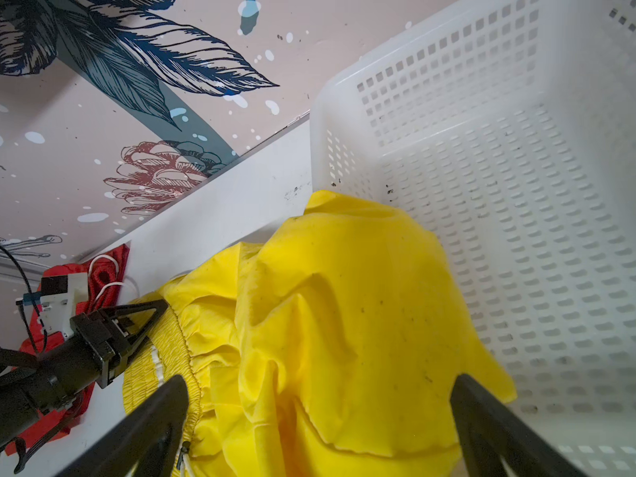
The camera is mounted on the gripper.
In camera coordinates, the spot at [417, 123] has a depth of 313 millimeters.
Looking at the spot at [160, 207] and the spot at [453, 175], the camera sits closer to the spot at [453, 175].
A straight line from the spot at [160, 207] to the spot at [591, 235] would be 705 millimeters long.
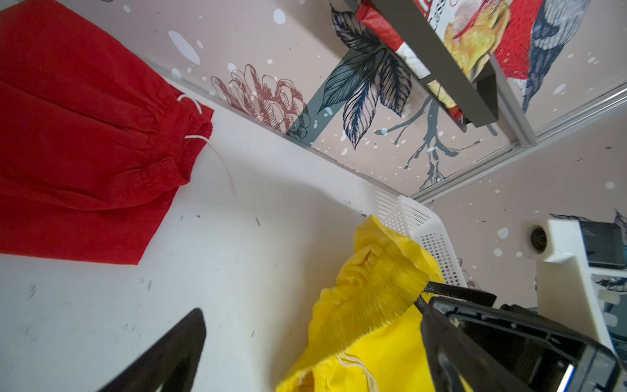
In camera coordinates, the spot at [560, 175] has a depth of 640 millimeters.
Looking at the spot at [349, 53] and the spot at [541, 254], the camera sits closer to the spot at [541, 254].
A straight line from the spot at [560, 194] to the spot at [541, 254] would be 694 millimeters long.
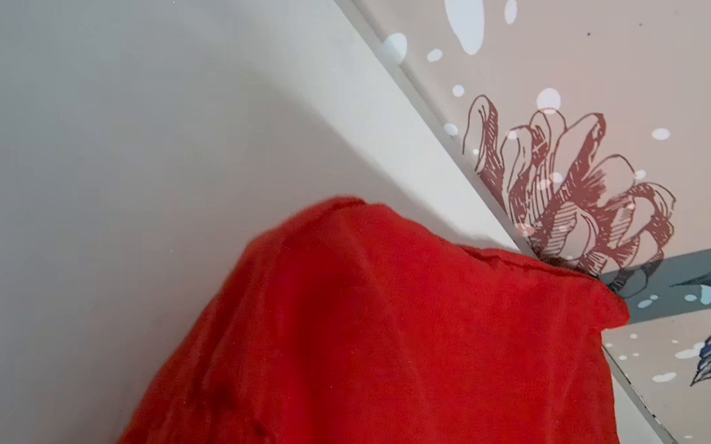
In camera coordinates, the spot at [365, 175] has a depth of 274 millimeters.
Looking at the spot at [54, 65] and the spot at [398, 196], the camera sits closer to the spot at [54, 65].
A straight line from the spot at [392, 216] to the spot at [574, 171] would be 190 millimeters long.
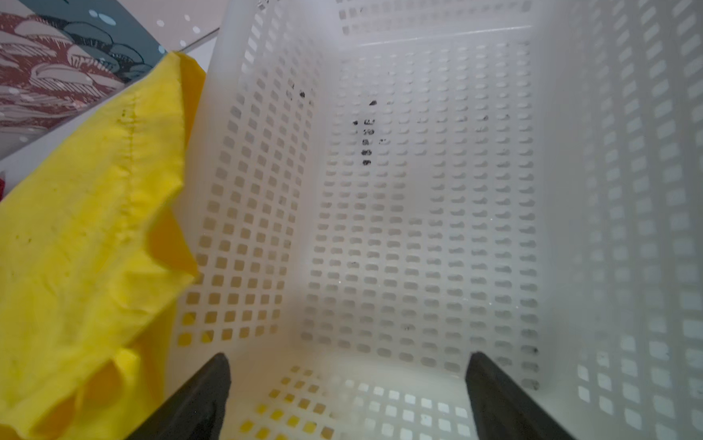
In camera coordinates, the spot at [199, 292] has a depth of 155 millimeters.
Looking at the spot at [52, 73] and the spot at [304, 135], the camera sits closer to the spot at [304, 135].
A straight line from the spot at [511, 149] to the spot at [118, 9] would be 477 millimeters long.
